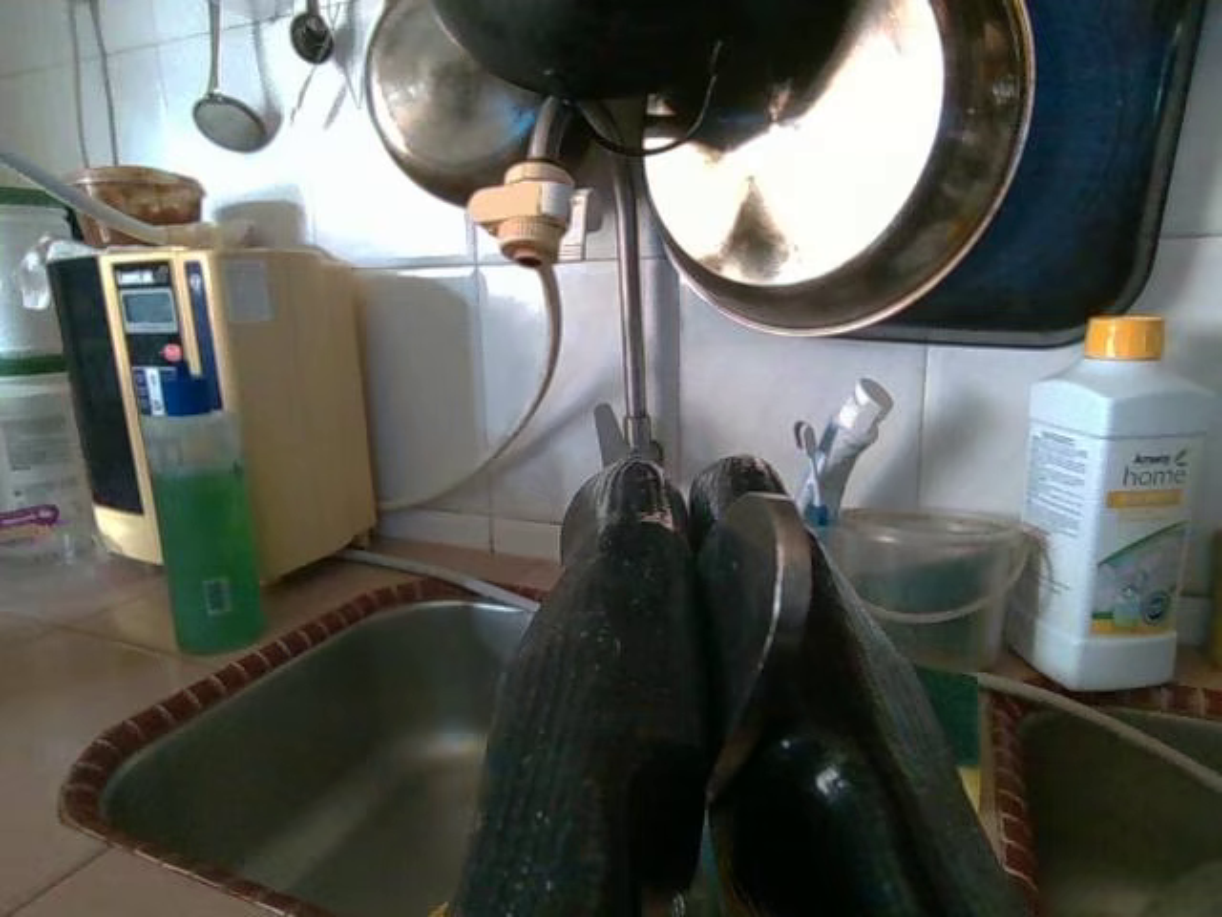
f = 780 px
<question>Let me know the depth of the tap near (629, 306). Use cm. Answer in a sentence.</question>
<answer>The distance between the lens and the tap near (629, 306) is 60.7cm.</answer>
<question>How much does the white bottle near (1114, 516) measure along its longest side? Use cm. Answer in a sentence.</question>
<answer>Physically, the white bottle near (1114, 516) is about 22.3cm in length.</answer>
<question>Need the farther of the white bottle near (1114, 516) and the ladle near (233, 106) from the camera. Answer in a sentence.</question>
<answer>Comparing the white bottle near (1114, 516) with the ladle near (233, 106), the object at greater depth is the ladle.</answer>
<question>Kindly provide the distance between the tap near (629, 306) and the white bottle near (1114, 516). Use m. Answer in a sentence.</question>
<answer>The actual distance between the tap near (629, 306) and the white bottle near (1114, 516) is close to 0.354m.</answer>
